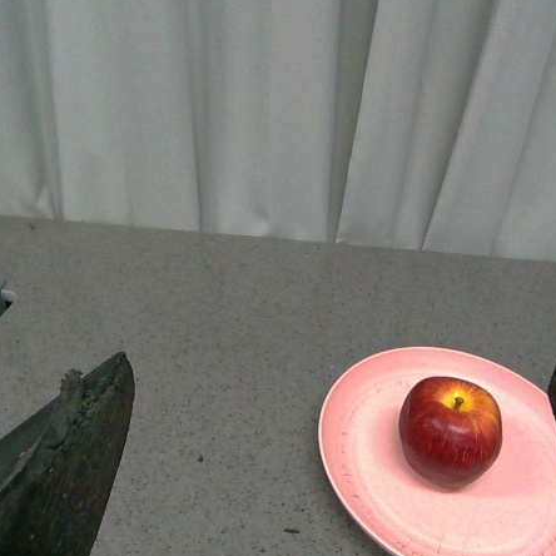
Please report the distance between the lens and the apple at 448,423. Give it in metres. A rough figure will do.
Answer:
0.36 m or so.
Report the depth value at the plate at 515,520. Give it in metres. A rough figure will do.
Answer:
Somewhere near 0.37 m.
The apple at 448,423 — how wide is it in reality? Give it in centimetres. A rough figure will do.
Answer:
I'd put it at 8 cm.
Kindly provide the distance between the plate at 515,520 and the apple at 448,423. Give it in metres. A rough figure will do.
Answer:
Straight line: 0.10 m.
